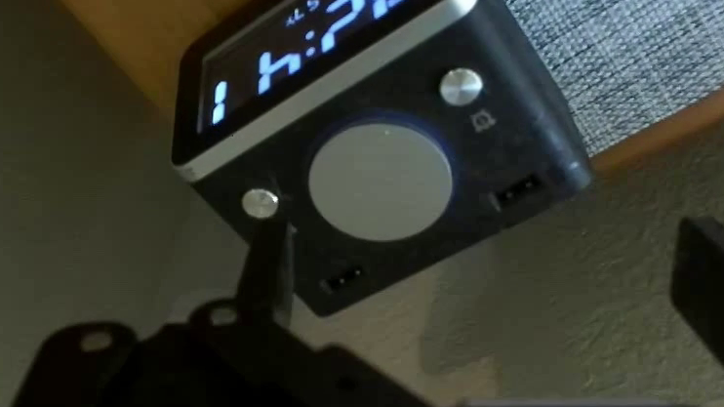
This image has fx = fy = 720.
**Question:** Say which is nearer to the lens: the spot at <45, 294> or the alarm clock at <347, 110>.
**Answer:** The alarm clock at <347, 110>

**Question:** Say which is nearer to the lens: the spot at <263, 285> or the spot at <286, 207>.
**Answer:** The spot at <263, 285>

**Question:** Say which is nearer to the lens: the spot at <356, 59> or the spot at <442, 278>.
**Answer:** The spot at <356, 59>

